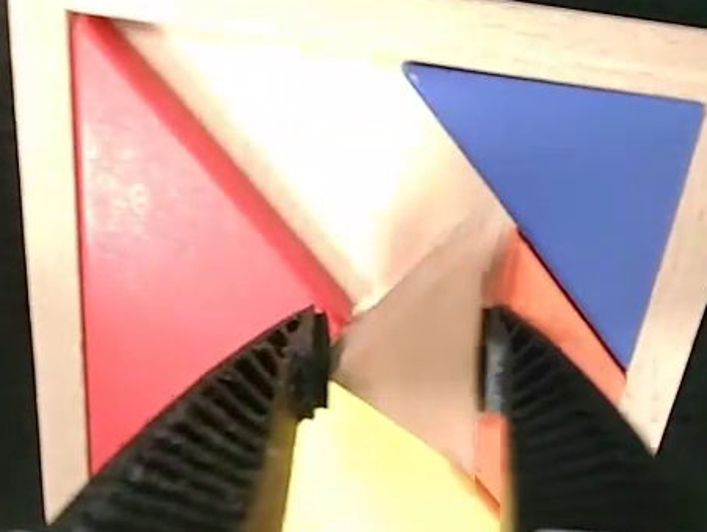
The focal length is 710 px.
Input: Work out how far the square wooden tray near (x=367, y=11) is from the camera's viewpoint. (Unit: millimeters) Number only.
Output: 114
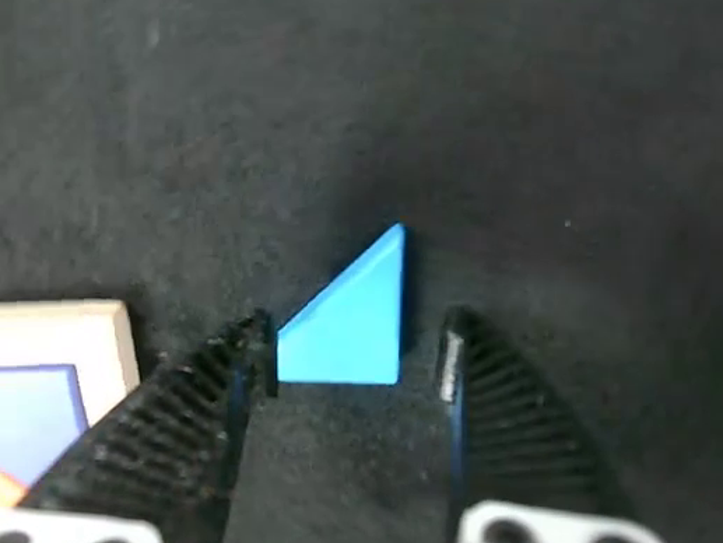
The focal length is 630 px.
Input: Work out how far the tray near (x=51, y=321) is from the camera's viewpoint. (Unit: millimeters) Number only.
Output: 138
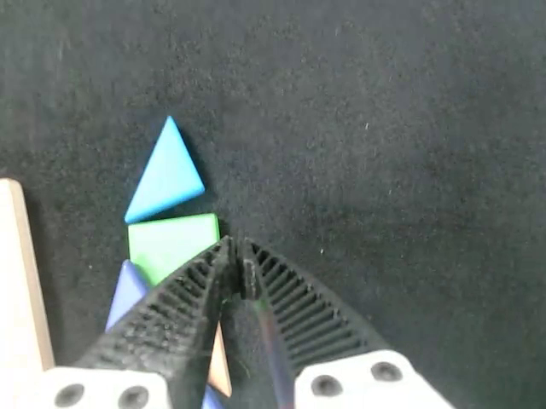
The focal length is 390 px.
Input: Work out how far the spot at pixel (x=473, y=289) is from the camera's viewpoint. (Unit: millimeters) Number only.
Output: 161
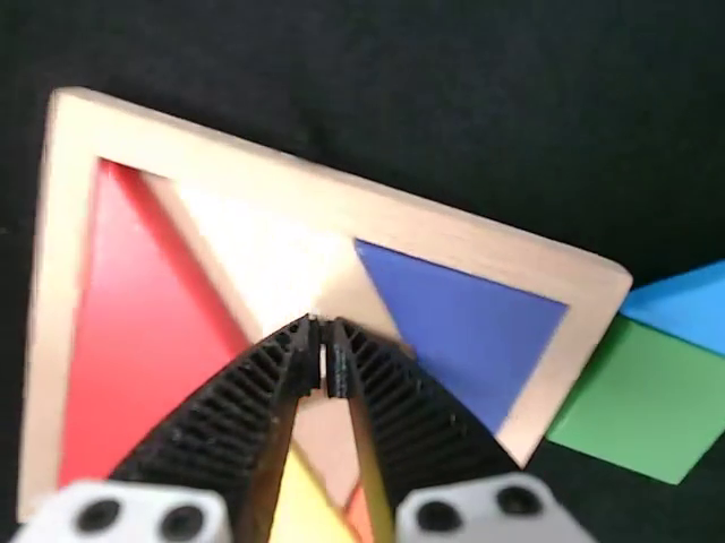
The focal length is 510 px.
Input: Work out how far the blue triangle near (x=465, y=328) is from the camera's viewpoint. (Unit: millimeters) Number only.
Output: 118
